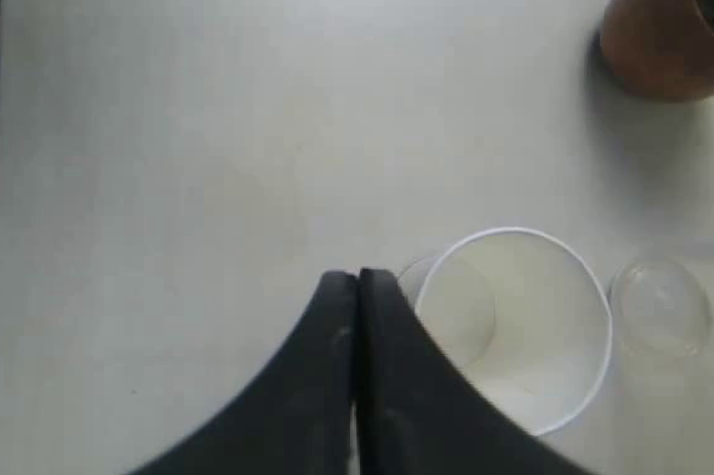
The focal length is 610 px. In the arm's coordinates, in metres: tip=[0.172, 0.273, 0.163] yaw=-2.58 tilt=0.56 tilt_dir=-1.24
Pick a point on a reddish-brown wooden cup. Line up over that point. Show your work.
Reddish-brown wooden cup: at (683, 15)
Spot straight below the gripper: (298, 284)
Error right in the image ≈ 0.162 m
Error up in the image ≈ 0.122 m
Image right, in the arm's axes = (cos(yaw), sin(yaw)) = (cos(-2.58), sin(-2.58)) = (-0.846, -0.533)
Image up, in the arm's axes = (-sin(yaw), cos(yaw)) = (0.533, -0.846)
Move = error right × image right + error up × image up = 0.162 × (-0.846, -0.533) + 0.122 × (0.533, -0.846) = (-0.072, -0.190) m
New position = tip + move = (0.172, 0.273) + (-0.072, -0.190) = (0.100, 0.083) m
Length of the move = √((-0.072)² + (-0.190)²) = 0.203 m
Lined up already (within 0.02 m)? 0.203 ≥ 0.02, so no
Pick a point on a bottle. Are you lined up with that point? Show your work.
Bottle: at (660, 308)
Spot straight below the gripper: (298, 284)
Error right in the image ≈ 0.190 m
Error up in the image ≈ -0.008 m
Image right, in the arm's axes = (cos(yaw), sin(yaw)) = (cos(-2.58), sin(-2.58)) = (-0.846, -0.533)
Image up, in the arm's axes = (-sin(yaw), cos(yaw)) = (0.533, -0.846)
Move = error right × image right + error up × image up = 0.190 × (-0.846, -0.533) + (-0.008) × (0.533, -0.846) = (-0.165, -0.095) m
New position = tip + move = (0.172, 0.273) + (-0.165, -0.095) = (0.007, 0.178) m
Length of the move = √((-0.165)² + (-0.095)²) = 0.190 m
Lined up (within 0.02 m)? 0.190 ≥ 0.02, so no
